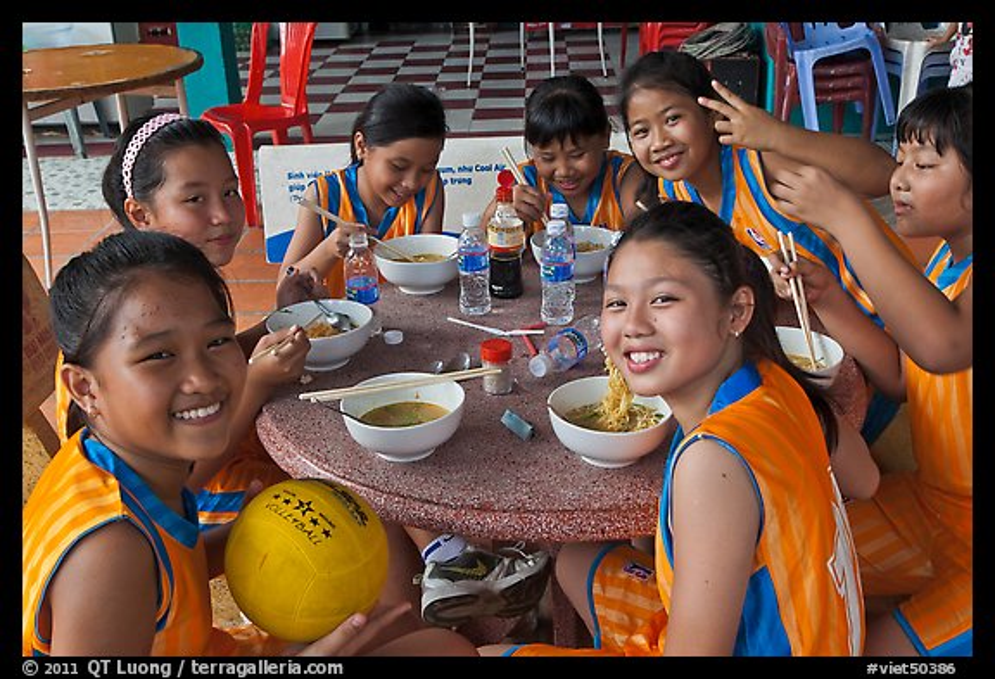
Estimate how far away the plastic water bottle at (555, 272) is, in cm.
242.8
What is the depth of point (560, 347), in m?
2.086
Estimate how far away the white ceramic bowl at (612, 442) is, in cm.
166.9
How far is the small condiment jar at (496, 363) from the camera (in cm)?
197.6
